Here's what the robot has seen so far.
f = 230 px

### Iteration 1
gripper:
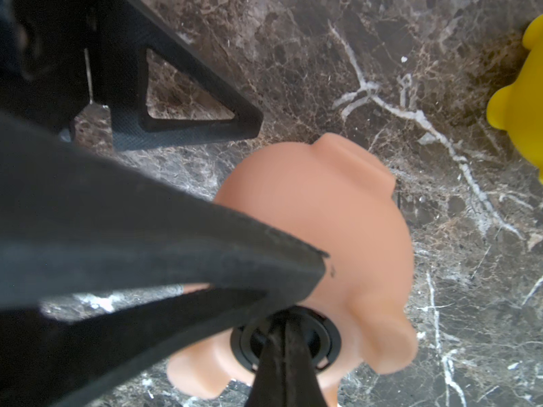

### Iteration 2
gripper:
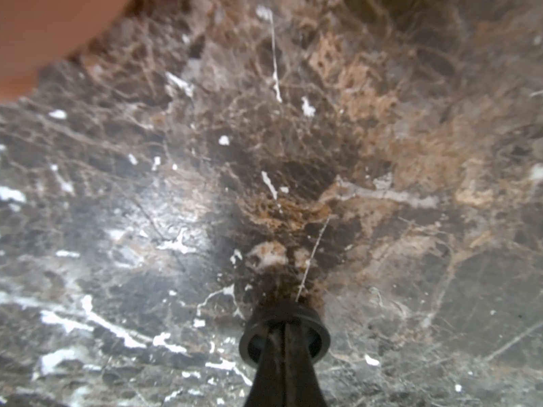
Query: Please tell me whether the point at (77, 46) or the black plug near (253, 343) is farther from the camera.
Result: the black plug near (253, 343)
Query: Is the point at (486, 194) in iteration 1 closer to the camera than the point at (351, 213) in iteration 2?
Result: no
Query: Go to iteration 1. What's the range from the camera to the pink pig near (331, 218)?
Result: 7.6 cm
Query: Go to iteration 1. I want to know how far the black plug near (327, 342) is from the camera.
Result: 8.6 cm
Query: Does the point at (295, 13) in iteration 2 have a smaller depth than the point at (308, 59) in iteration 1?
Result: yes
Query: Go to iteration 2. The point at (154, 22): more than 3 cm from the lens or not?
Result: yes
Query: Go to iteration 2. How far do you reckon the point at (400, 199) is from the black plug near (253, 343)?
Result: 8.2 cm
